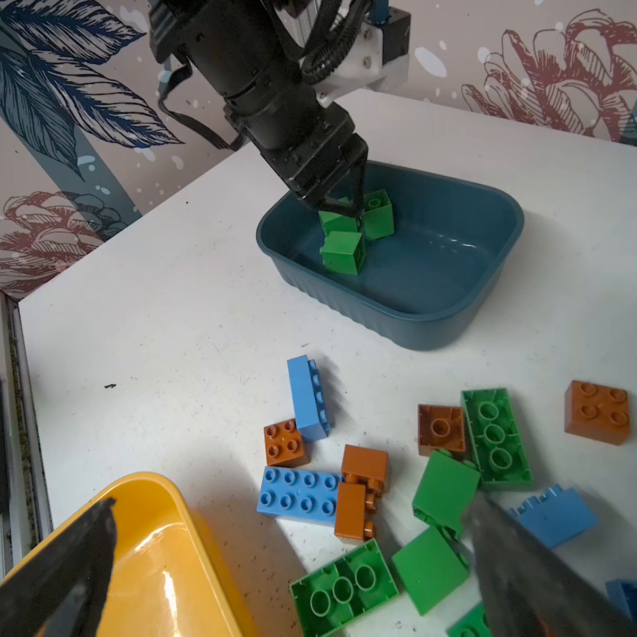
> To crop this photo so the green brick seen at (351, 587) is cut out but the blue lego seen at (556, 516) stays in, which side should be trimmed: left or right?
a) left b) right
a)
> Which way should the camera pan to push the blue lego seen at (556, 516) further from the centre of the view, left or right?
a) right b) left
b)
